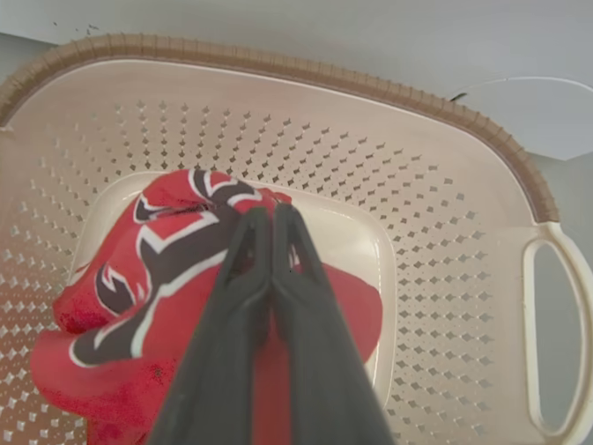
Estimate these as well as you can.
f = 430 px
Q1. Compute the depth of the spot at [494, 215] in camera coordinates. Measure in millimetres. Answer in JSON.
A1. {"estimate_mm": 283}

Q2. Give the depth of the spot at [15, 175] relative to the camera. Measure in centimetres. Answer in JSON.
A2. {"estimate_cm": 21.2}

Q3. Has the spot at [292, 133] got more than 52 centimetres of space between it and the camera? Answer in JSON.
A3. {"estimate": false}

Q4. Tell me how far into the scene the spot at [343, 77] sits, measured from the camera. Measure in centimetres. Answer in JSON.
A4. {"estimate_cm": 23.7}

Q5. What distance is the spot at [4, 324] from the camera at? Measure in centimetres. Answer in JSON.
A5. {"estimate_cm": 22.1}

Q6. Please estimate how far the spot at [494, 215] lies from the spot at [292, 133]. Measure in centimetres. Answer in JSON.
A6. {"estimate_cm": 14.1}

